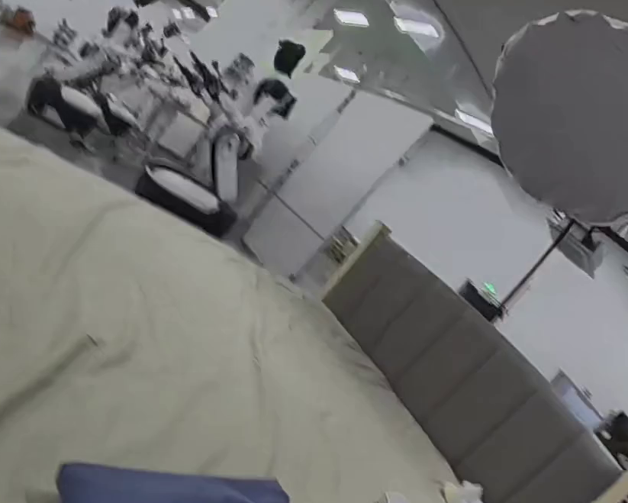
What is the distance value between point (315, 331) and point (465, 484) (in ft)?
1.863

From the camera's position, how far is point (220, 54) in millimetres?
5996

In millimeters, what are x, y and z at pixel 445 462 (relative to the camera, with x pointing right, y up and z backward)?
(374, -528, -1039)

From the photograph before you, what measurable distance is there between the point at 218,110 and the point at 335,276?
1.580m

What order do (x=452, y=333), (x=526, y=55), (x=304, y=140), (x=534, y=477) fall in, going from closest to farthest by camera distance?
(x=534, y=477), (x=452, y=333), (x=526, y=55), (x=304, y=140)

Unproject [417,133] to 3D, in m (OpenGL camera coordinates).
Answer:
(0.768, 0.884, -3.154)

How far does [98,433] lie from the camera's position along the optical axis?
298 millimetres

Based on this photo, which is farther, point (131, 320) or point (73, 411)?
point (131, 320)

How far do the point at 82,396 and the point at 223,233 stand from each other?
8.972 ft

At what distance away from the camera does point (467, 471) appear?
1.014 meters

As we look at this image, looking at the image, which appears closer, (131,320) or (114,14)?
(131,320)

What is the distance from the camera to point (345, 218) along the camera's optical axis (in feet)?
10.664

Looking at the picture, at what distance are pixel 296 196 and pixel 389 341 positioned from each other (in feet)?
8.301

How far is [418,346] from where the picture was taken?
1298 millimetres

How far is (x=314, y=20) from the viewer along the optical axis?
20.800 feet

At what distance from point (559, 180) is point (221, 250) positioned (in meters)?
1.272

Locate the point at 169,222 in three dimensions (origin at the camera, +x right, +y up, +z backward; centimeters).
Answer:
(-37.0, 8.6, -110.1)

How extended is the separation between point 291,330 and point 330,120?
10.613 ft

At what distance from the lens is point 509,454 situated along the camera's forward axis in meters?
0.979

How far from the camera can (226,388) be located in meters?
0.535

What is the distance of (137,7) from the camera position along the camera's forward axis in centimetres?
344.0

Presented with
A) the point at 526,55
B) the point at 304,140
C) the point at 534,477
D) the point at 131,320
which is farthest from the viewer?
the point at 304,140

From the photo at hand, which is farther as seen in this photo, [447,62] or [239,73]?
[447,62]
